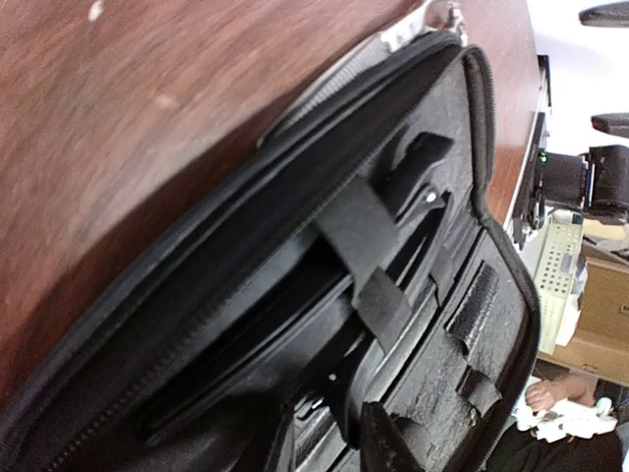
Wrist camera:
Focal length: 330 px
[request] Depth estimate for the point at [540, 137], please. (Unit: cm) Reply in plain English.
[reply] Looks like 33.7 centimetres.
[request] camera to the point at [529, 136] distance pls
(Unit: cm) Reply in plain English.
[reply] I'd say 32.3 centimetres.
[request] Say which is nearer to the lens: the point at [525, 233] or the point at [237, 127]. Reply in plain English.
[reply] That's the point at [237, 127].
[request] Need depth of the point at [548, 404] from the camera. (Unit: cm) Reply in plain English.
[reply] I'd estimate 68.4 centimetres.
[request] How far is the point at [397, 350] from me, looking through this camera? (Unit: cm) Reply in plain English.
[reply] Around 13.4 centimetres.
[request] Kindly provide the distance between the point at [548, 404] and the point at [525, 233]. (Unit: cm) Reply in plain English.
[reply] The distance is about 68.4 centimetres.
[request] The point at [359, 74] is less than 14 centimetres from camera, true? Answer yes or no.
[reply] yes
